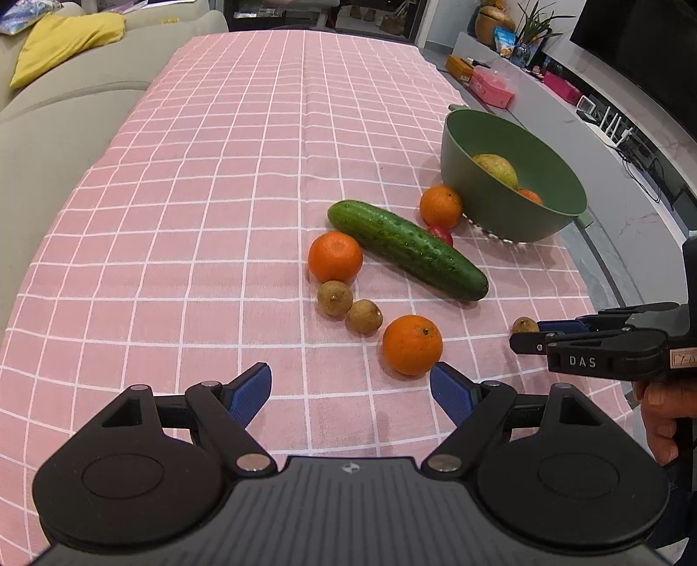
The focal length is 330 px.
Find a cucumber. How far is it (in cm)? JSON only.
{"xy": [407, 249], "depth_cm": 27.1}
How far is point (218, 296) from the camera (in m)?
0.248
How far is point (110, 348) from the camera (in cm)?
20.5
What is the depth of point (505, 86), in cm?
164.6
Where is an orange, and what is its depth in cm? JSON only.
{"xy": [412, 345], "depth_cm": 22.0}
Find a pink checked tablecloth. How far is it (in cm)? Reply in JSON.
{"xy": [174, 217], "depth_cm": 28.3}
